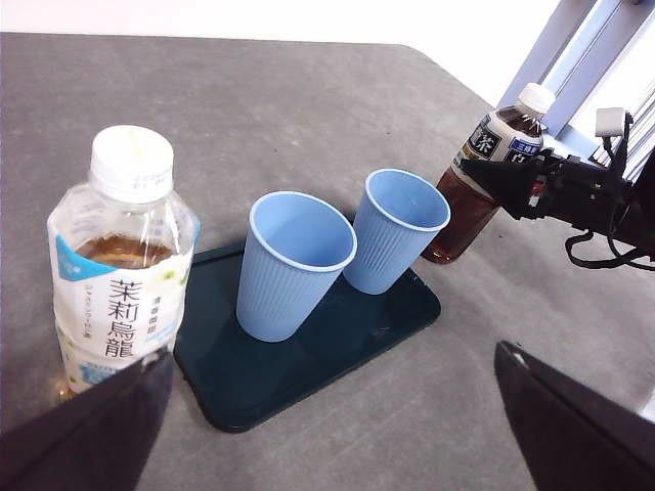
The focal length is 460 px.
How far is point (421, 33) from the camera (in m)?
1.133
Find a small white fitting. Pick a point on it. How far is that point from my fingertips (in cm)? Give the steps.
Where the fingertips would meet: pixel (339, 358), depth ~ 12.3 cm
Small white fitting: pixel (611, 123), depth ~ 41.2 cm
Ahead = object depth - fingertip depth = 41.2 - 12.3 = 28.9 cm
Right of the fingertips ~ 24.2 cm
Down from the fingertips ~ -13.8 cm
Straight-line distance = sqrt(ahead**2 + right**2 + down**2) = sqrt(28.9**2 + 24.2**2 + (-13.8)**2) = 40.1 cm
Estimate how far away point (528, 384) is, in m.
0.101
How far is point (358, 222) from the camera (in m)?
0.437
